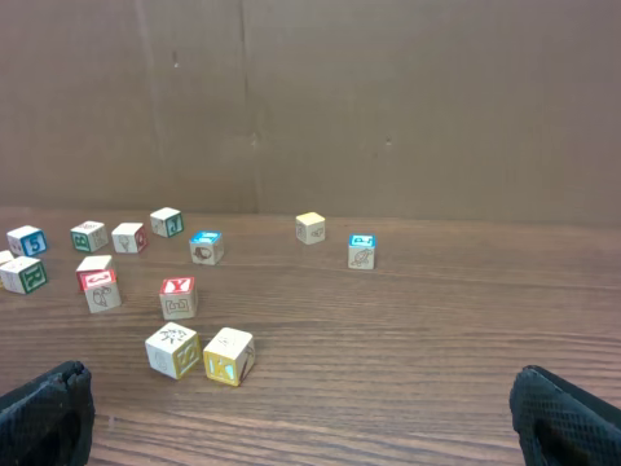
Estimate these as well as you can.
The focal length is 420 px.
Operator: To grab the cream cube near <174, 344>, do I steer left or right?
Robot: Left.
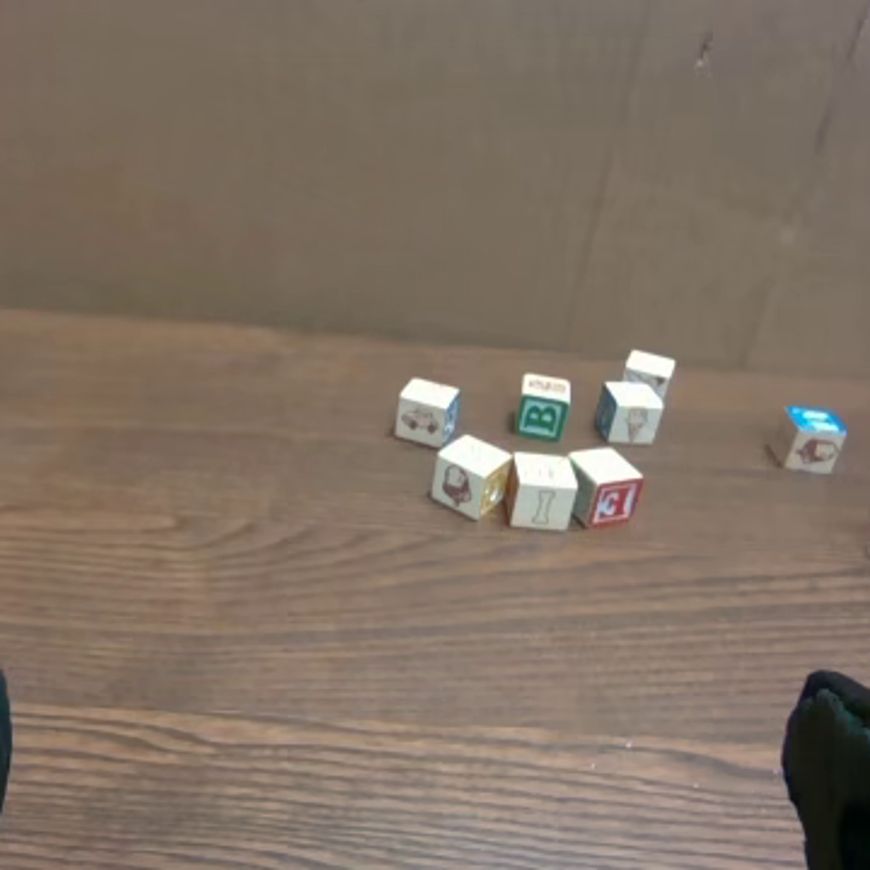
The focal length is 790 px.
Operator: To grab the pale cube near <470, 484>, do I steer left or right?
Robot: Right.
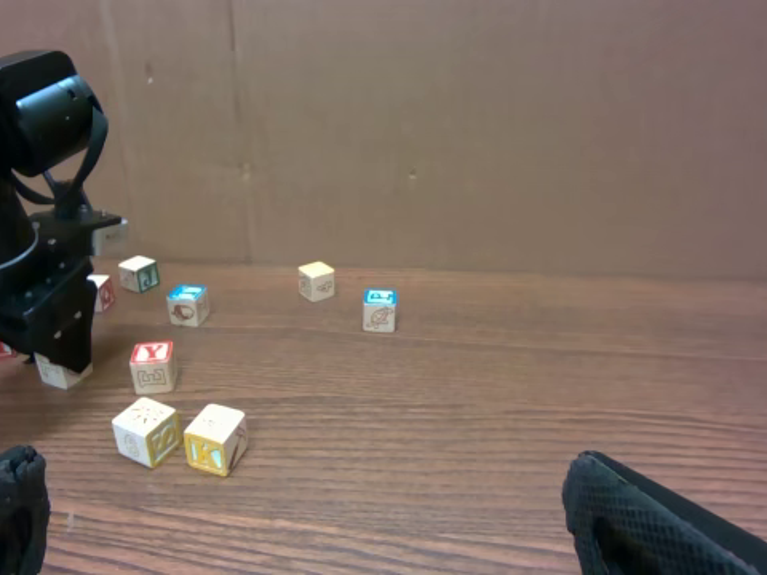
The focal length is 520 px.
Operator: To grab the cream cube near <147, 424>, do I steer left or right?
Robot: Left.
